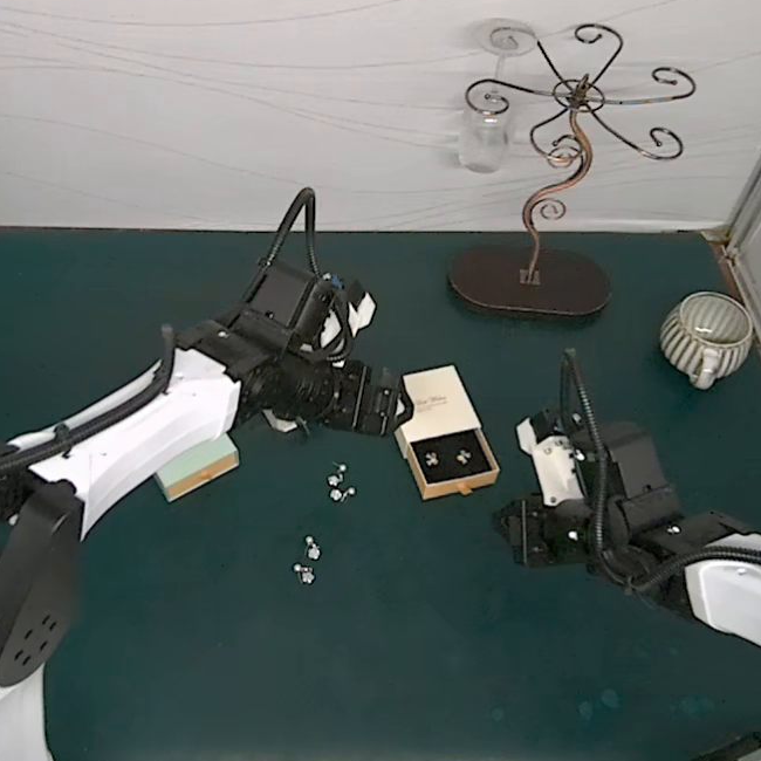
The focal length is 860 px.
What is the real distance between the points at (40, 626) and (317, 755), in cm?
41.5
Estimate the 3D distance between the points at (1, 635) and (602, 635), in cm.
62.4
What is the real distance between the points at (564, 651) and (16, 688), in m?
0.575
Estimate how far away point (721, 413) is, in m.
1.066
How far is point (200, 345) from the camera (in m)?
0.665
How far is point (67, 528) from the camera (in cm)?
47.6
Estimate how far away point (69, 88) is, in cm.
107.8
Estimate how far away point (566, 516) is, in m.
0.786
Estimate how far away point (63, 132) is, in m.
1.158
